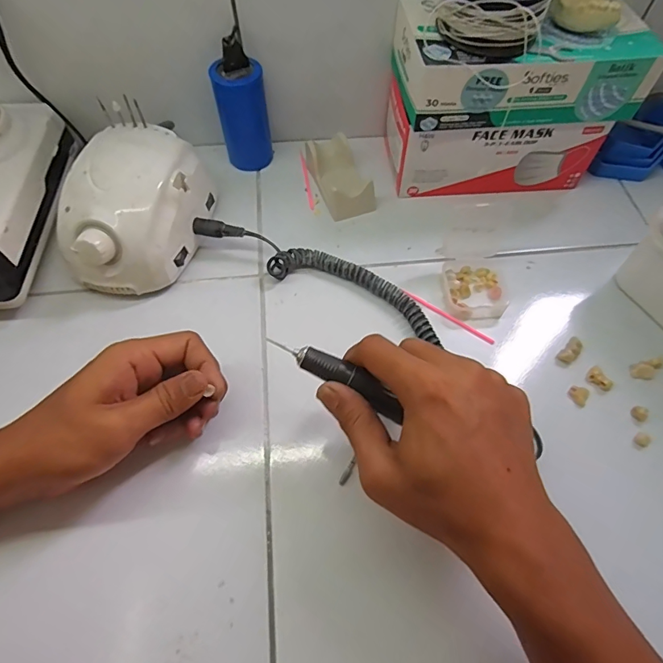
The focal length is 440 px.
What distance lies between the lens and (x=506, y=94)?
0.359 m

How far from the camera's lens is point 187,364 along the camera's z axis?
0.321m

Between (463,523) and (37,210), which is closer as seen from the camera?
(463,523)

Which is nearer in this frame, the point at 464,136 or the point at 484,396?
the point at 484,396

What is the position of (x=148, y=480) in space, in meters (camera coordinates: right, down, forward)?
(-0.132, 0.107, 0.330)

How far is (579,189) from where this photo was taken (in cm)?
46.5

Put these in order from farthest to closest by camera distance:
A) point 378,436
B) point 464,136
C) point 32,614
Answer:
point 464,136
point 32,614
point 378,436

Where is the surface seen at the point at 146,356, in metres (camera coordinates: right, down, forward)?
(-0.124, 0.017, 0.305)

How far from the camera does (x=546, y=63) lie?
33.9cm

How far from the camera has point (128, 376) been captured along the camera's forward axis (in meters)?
0.298

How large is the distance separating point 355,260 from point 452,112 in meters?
0.155

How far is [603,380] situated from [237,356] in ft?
0.995

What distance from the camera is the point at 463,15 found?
0.326m

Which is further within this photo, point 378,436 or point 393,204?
point 393,204

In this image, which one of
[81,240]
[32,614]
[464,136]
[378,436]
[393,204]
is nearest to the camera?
[378,436]

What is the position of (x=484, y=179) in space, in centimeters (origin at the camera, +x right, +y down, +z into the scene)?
(15.8, -15.7, 44.6)

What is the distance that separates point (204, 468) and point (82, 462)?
8.7cm

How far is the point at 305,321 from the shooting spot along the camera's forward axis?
397mm

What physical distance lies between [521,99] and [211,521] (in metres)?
0.414

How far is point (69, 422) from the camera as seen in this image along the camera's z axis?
27.2 centimetres

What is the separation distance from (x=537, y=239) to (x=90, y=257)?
1.334 feet

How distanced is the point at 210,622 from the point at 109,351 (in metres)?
0.185

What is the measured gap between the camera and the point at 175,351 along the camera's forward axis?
0.317m
